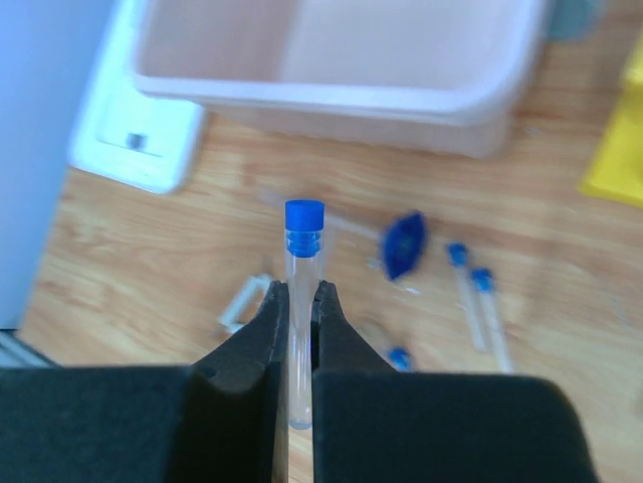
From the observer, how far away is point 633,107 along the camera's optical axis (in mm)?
282

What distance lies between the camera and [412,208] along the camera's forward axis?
1.179 ft

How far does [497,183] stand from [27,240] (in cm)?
64.4

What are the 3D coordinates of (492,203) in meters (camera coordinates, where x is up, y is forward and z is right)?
(0.029, 0.329, 0.131)

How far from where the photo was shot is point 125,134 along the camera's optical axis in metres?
0.552

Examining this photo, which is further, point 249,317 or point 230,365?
point 249,317

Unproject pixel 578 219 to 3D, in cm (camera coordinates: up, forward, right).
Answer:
(1.5, 30.0, 18.0)

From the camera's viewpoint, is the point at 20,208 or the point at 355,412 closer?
the point at 355,412

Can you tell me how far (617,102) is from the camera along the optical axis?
30.0 centimetres

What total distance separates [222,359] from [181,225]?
424mm

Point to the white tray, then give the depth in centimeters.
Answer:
(139,131), 54.0 centimeters

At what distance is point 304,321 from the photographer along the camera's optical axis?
112 millimetres

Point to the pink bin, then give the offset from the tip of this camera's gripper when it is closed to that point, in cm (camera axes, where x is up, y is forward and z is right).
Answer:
[325, 99], offset (9.8, 9.2, 0.7)

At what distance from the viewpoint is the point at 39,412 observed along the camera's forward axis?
0.032m

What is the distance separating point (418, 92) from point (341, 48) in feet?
0.773

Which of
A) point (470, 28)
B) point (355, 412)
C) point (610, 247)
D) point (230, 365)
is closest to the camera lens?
point (355, 412)

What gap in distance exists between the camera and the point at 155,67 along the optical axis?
0.341 m

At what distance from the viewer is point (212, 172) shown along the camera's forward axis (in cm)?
47.3

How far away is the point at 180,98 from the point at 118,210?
284 millimetres
